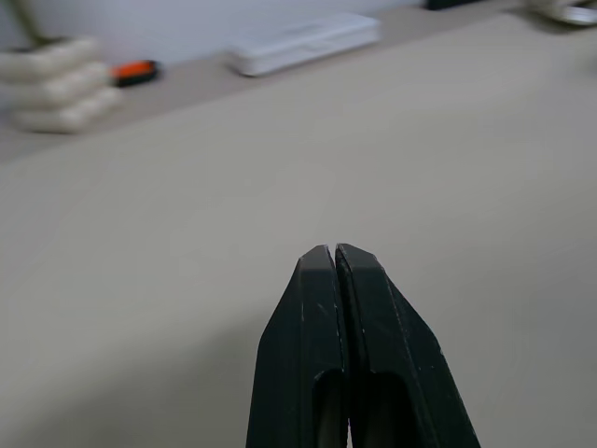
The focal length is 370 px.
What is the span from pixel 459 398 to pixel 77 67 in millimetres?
449

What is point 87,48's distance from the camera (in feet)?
1.253

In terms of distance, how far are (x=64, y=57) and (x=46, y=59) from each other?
0.019 metres

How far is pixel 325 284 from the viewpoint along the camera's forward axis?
0.245 ft

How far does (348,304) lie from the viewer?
0.230 feet

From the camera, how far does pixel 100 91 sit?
1.324 feet

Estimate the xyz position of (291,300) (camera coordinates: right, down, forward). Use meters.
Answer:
(-0.001, 0.014, 0.072)

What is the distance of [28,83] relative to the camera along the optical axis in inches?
14.06

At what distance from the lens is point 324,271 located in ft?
0.258

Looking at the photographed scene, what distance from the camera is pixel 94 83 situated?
0.395 metres

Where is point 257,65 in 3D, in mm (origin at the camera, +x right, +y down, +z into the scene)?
(-47, -191, 436)

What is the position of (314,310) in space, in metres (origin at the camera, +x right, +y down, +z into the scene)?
(0.003, 0.016, 0.068)

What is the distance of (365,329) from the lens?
0.064 metres

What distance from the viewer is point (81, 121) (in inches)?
15.22
